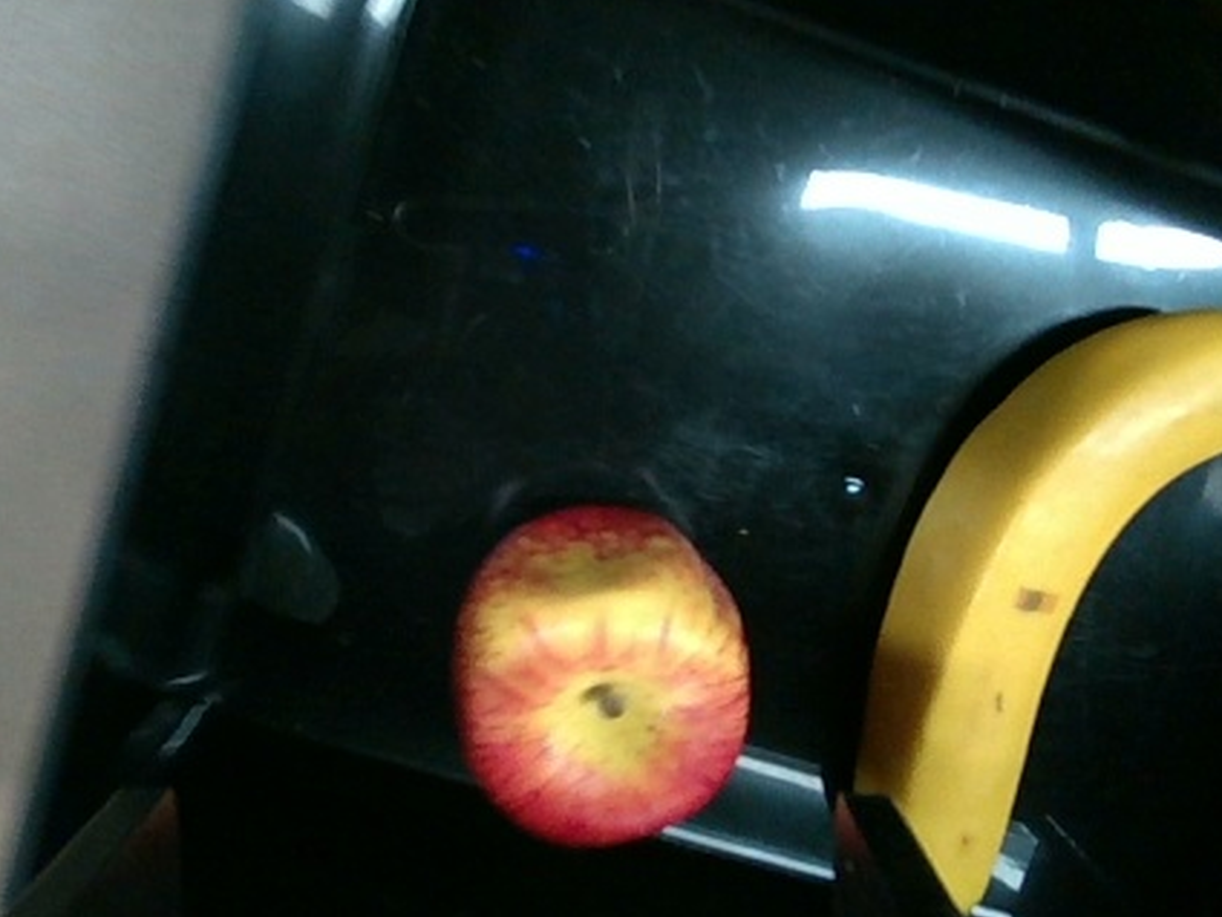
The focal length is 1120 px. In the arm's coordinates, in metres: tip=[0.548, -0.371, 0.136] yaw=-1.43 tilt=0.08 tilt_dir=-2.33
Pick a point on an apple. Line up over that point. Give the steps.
Apple: at (603, 650)
Spot straight below the gripper: (511, 669)
Offset right in the picture ≈ 0.021 m
Offset up in the picture ≈ 0.003 m
Picture right, in the arm's axes = (cos(yaw), sin(yaw)) = (cos(-1.43), sin(-1.43)) = (0.140, -0.990)
Picture up, in the arm's axes = (-sin(yaw), cos(yaw)) = (0.990, 0.140)
Move = offset right × picture right + offset up × picture up = 0.021 × (0.140, -0.990) + 0.003 × (0.990, 0.140) = (0.006, -0.020) m
New position = tip + move = (0.548, -0.371) + (0.006, -0.020) = (0.554, -0.391) m
Distance to move = √(0.006² + (-0.020)²) = 0.021 m
Lined up before the move (within 0.02 m)? 0.021 ≥ 0.02, so no
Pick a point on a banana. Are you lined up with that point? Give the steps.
Banana: at (1154, 393)
Spot straight below the gripper: (511, 669)
Offset right in the picture ≈ 0.154 m
Offset up in the picture ≈ 0.052 m
Picture right, in the arm's axes = (cos(yaw), sin(yaw)) = (cos(-1.43), sin(-1.43)) = (0.140, -0.990)
Picture up, in the arm's axes = (-sin(yaw), cos(yaw)) = (0.990, 0.140)
Move = offset right × picture right + offset up × picture up = 0.154 × (0.140, -0.990) + 0.052 × (0.990, 0.140) = (0.073, -0.145) m
New position = tip + move = (0.548, -0.371) + (0.073, -0.145) = (0.621, -0.516) m
Distance to move = √(0.073² + (-0.145)²) = 0.162 m
Lined up (within 0.02 m)? 0.162 ≥ 0.02, so no
